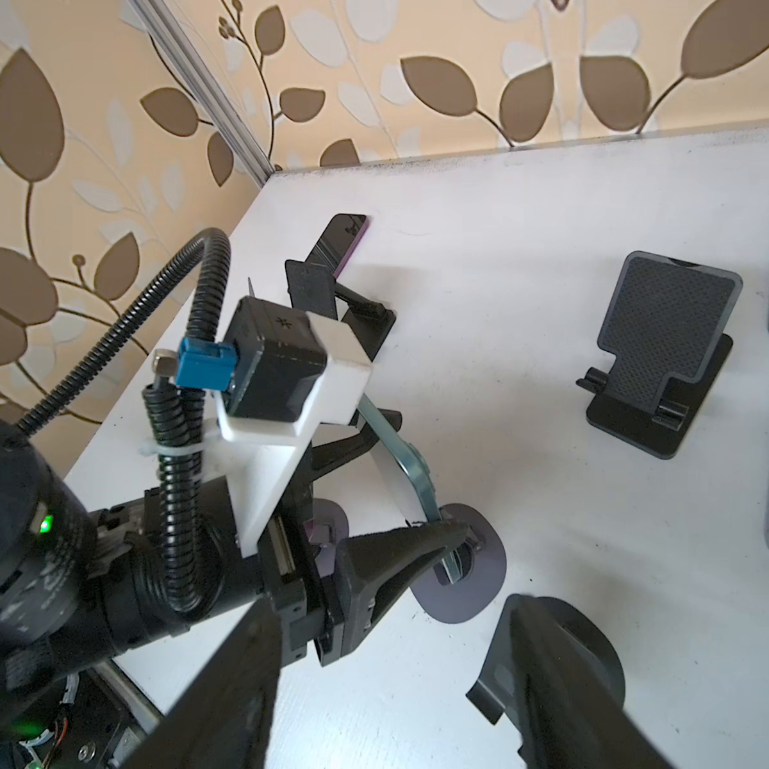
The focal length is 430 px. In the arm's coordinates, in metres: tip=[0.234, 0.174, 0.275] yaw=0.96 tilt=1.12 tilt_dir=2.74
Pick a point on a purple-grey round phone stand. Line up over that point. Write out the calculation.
Purple-grey round phone stand: at (470, 572)
Where the gripper would land: (546, 679)
Error right in the image: about -0.045 m
Error up in the image: about 0.068 m
Image right, in the arm's axes = (cos(yaw), sin(yaw)) = (cos(0.96), sin(0.96)) = (0.574, 0.819)
Image up, in the arm's axes = (-sin(yaw), cos(yaw)) = (-0.819, 0.574)
Move = error right * image right + error up * image up = -0.045 * (0.574, 0.819) + 0.068 * (-0.819, 0.574) = (-0.082, 0.002) m
Goal = tip + move = (0.234, 0.174) + (-0.082, 0.002) = (0.152, 0.176) m
Length of the move = sqrt((-0.082)^2 + 0.002^2) = 0.082 m
Lined up before moving (within 0.02 m)? 0.082 >= 0.02, so no
